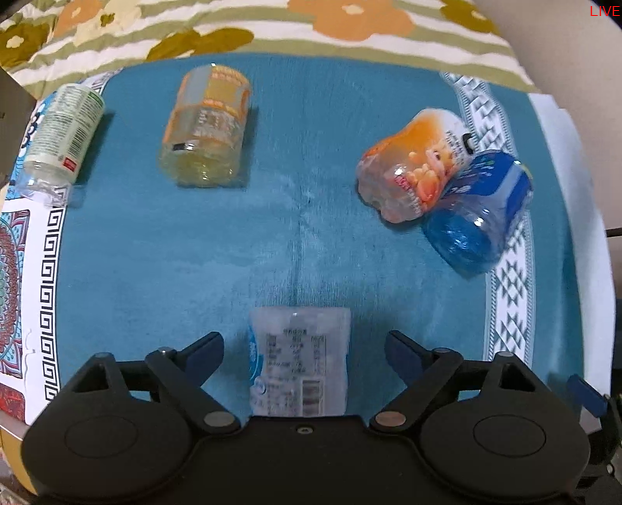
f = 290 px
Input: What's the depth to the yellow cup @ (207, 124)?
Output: The depth is 0.160 m.
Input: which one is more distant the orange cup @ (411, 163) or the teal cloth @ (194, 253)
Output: The teal cloth, it's more distant.
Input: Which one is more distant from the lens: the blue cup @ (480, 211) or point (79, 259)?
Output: Point (79, 259).
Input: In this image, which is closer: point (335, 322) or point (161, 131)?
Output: Point (335, 322) is nearer the lens.
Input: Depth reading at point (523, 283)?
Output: 0.223 m.
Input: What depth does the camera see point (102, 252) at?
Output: Its depth is about 0.201 m.
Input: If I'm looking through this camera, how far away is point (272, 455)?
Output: 0.050 m from the camera.
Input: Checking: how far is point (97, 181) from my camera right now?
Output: About 0.206 m.
